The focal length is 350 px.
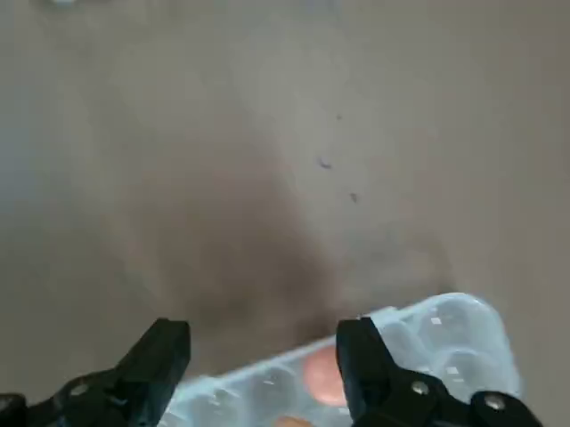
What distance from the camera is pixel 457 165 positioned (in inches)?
10.55

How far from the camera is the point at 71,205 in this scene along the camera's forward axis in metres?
0.27

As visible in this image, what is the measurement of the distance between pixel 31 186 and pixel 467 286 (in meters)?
0.35

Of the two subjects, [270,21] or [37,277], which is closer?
[270,21]

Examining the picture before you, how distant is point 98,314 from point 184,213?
11.1 cm

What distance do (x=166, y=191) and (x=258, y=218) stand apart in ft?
0.24

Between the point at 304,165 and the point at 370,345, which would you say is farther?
the point at 304,165

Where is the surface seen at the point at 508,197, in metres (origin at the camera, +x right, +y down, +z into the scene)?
(0.176, -0.016, 0.272)

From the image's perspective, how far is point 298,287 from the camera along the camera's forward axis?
279mm

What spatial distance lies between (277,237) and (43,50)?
22.1 cm

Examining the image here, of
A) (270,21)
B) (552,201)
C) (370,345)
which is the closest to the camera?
(370,345)

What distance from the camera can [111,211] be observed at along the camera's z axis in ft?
0.88

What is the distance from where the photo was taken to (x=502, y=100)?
10.29 inches

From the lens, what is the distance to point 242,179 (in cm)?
26.6

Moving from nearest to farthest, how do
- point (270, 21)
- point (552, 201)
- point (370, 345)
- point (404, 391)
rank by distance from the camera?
1. point (404, 391)
2. point (370, 345)
3. point (270, 21)
4. point (552, 201)

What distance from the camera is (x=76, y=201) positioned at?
266 mm

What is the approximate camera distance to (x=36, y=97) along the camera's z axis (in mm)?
255

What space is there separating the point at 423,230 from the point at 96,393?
9.69 inches

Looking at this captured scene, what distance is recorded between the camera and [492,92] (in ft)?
0.85

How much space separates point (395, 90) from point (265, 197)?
0.13 meters

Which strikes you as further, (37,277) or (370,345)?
(37,277)

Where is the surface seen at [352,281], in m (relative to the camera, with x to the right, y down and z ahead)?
(0.052, 0.052, 0.279)

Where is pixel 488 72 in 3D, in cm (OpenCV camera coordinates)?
(15.2, -11.0, 25.8)
